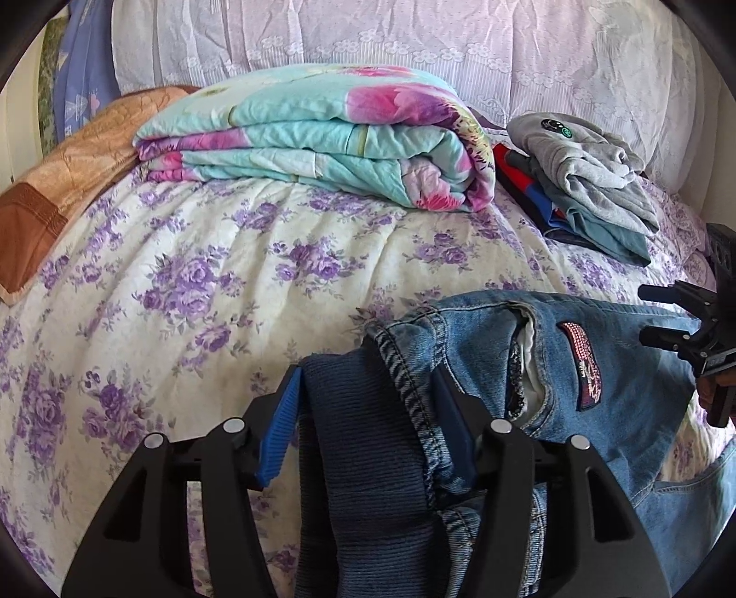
### The point at (x=399, y=170) from the bed seen at (x=184, y=285), distance, in mm?
205

### Estimate the distance between the camera and the point at (x=421, y=163). Use mm.
240

### The bed seen at (x=184, y=285) or the point at (x=352, y=97): which one is farther away from the camera?
point at (x=352, y=97)

### Guess how far the point at (x=518, y=226) is from the lens. Use mm.
292

### Are the camera and the point at (x=253, y=464) separated by more than 90 millimeters?
no

### What depth does the camera see the point at (x=389, y=525) at, in mm?
78

